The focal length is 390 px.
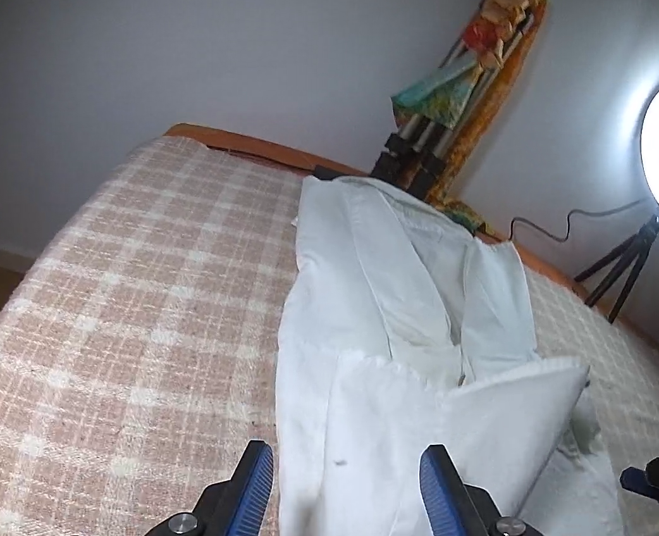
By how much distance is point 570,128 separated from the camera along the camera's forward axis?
0.450 metres

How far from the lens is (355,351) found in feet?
0.655

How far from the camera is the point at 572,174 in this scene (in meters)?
0.491

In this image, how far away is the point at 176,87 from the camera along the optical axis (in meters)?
0.433

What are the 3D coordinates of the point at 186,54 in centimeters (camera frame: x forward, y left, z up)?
(40.8, 17.4, 27.4)

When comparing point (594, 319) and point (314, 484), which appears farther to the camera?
point (594, 319)

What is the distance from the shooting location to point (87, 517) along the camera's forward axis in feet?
0.358

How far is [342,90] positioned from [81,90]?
1.159 ft

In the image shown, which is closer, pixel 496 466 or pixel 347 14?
pixel 496 466

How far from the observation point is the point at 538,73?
0.412 m

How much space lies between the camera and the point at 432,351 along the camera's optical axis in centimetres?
22.1

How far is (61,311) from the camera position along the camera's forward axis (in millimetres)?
181

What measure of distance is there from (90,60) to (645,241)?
0.855 metres

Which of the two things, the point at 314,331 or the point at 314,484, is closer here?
the point at 314,484

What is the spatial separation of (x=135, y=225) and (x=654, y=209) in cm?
71.5

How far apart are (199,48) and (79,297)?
35.7 centimetres

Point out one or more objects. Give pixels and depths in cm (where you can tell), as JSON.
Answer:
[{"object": "blanket", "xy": [105, 353], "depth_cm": 17.3}, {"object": "grey-white wall", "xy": [149, 37]}, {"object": "white garment", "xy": [389, 391]}]

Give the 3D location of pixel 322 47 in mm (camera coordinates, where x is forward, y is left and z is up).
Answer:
(411, 10, 268)
